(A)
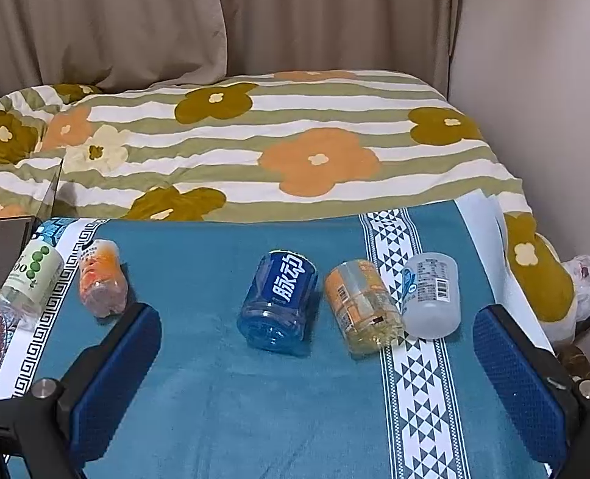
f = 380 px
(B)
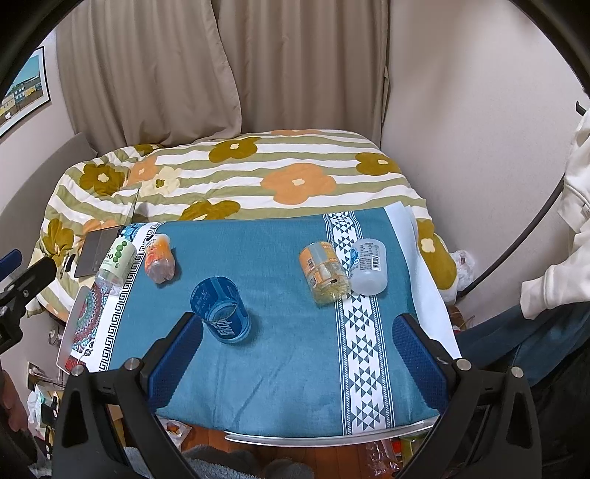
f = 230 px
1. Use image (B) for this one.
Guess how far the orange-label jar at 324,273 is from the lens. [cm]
Looks like 31.6 centimetres.
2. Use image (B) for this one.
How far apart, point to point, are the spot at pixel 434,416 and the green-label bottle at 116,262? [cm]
Around 59.4 centimetres, point to point.
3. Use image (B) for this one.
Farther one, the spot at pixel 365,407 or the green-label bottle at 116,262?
The farther one is the green-label bottle at 116,262.
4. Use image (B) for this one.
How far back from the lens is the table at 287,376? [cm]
Its depth is about 27.2 centimetres.
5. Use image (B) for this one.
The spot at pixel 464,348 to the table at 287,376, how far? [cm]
Approximately 42.2 centimetres.
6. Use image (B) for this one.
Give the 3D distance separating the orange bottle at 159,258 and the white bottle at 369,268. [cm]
That's roughly 34.1 centimetres.
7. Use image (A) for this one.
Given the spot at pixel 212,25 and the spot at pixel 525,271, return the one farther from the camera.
The spot at pixel 212,25 is further.
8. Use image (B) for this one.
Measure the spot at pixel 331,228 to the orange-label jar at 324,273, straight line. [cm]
15.2 centimetres or so.
